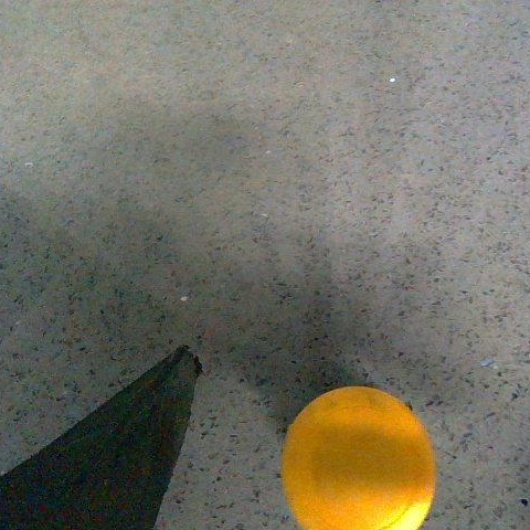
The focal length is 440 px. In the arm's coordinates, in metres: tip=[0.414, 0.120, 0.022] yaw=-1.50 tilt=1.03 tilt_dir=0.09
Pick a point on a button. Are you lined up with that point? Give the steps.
Button: at (358, 459)
Spot straight below the gripper: (364, 379)
Gap right in the image ≈ -0.002 m
Gap up in the image ≈ -0.019 m
Image right, in the arm's axes = (cos(yaw), sin(yaw)) = (cos(-1.50), sin(-1.50)) = (0.071, -0.997)
Image up, in the arm's axes = (-sin(yaw), cos(yaw)) = (0.997, 0.071)
Move = gap right × image right + gap up × image up = -0.002 × (0.071, -0.997) + (-0.019) × (0.997, 0.071) = (-0.019, 0.001) m
New position = tip + move = (0.414, 0.120) + (-0.019, 0.001) = (0.395, 0.121) m
Distance to move = √((-0.019)² + 0.001²) = 0.019 m
Lined up (within 0.02 m)? 0.019 < 0.02, so yes
